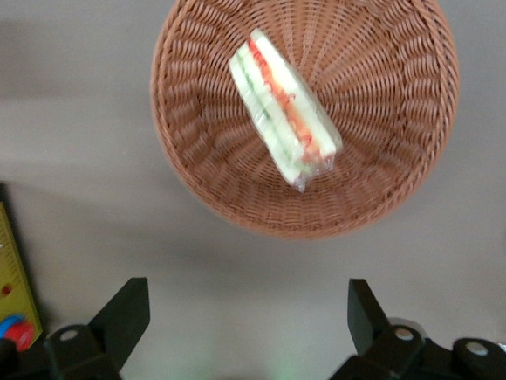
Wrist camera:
Input: Is the round reddish-brown wicker basket near (x=359, y=25) less than 21 centimeters from where the fingers end? Write 1 for yes and 0 for no.
Output: 0
